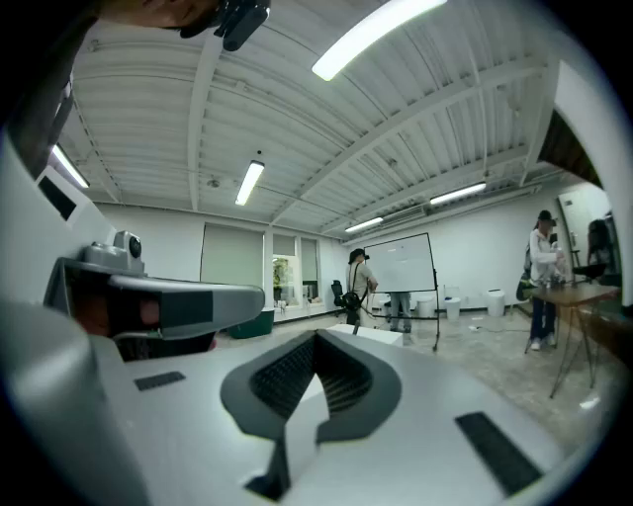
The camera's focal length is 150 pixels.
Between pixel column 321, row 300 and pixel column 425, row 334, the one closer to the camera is pixel column 425, row 334.
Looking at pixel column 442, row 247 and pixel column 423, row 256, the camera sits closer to pixel column 423, row 256.
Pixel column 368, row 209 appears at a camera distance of 3.47 m.
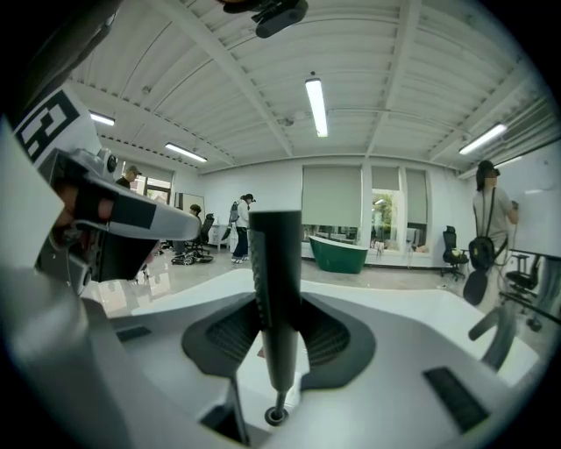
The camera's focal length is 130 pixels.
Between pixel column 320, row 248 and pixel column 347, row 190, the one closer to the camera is pixel column 320, row 248.
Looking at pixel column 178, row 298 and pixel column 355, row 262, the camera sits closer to pixel column 178, row 298.
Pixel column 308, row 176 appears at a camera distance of 3.39 m.
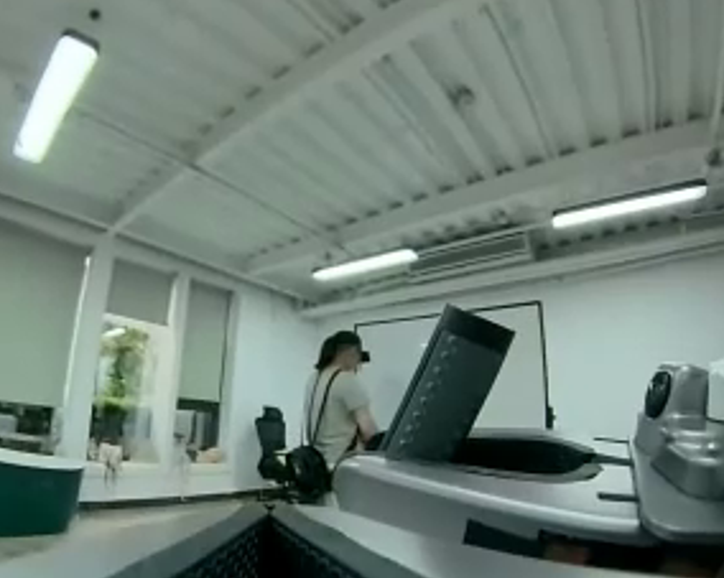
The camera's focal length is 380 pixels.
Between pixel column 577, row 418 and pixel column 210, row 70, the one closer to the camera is pixel column 210, row 70.
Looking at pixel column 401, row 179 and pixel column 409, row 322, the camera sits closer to pixel column 409, row 322.
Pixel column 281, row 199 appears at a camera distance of 3.28 m.
